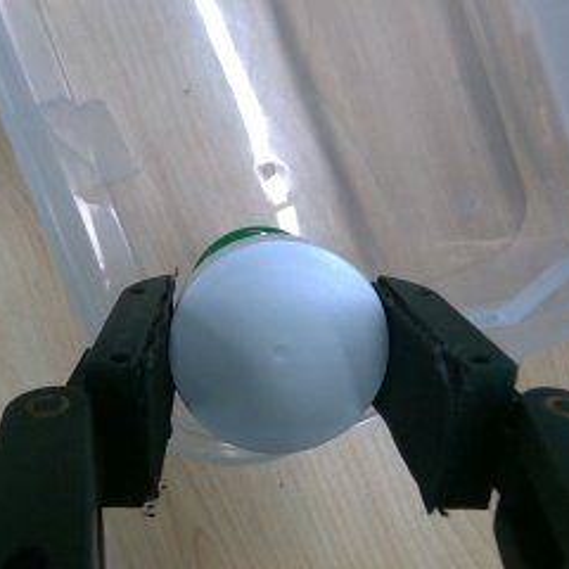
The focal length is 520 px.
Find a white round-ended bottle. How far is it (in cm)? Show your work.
Position in the image: (278, 344)
Opposite edges: (278, 235), (278, 454)
Apparent size = 454 − 235 = 219 px
Real size ≈ 3.9 cm
Distance = focal length × real size ÷ apparent size = 520 × 3.9 ÷ 219 = 9.3 cm
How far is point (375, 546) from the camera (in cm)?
23.1
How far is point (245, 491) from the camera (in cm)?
22.7
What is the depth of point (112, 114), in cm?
21.7
